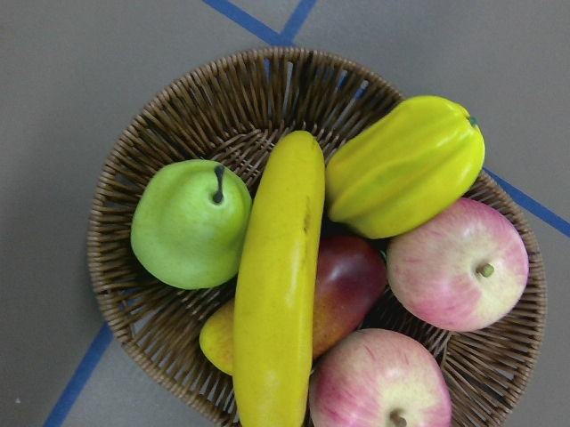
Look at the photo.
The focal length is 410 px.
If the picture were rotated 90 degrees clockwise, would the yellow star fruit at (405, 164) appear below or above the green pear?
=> below
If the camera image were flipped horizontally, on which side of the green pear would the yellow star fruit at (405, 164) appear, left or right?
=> left
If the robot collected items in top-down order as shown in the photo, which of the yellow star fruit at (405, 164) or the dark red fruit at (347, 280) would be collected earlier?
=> the yellow star fruit
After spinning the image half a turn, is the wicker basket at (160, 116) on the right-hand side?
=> yes
